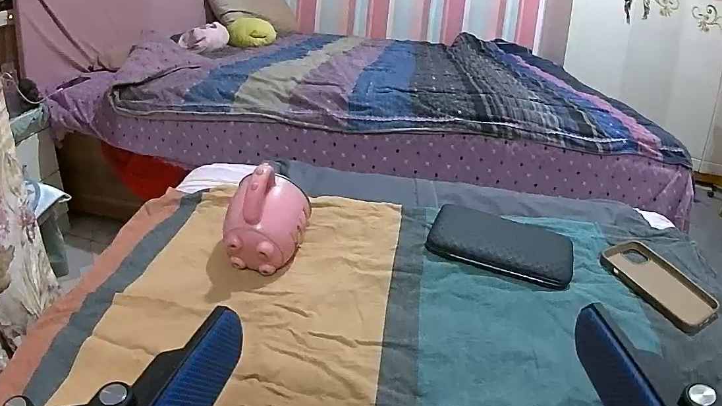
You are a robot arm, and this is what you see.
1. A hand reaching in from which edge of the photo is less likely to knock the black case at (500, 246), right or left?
Left
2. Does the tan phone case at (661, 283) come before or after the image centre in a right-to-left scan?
Before
